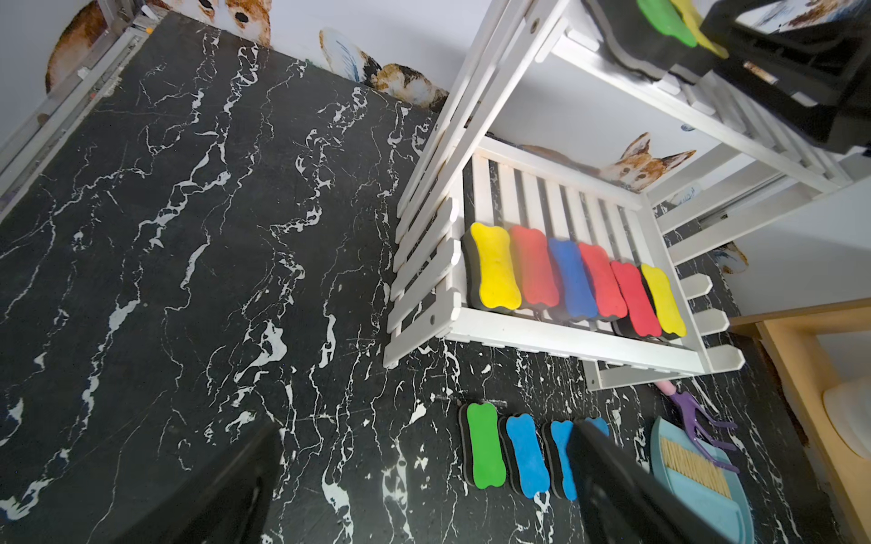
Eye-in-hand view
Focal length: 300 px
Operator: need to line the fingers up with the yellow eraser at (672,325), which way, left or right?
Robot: Right.
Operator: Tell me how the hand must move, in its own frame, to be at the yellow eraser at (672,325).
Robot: Right by 0.238 meters, down by 0.092 meters, forward by 0.174 meters.
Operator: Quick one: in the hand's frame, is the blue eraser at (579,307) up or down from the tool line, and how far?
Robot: Down by 0.056 meters.
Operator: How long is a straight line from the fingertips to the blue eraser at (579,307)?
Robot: About 0.205 meters.
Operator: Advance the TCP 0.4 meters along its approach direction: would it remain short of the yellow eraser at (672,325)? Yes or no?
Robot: No.
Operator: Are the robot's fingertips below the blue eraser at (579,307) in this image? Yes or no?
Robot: Yes.
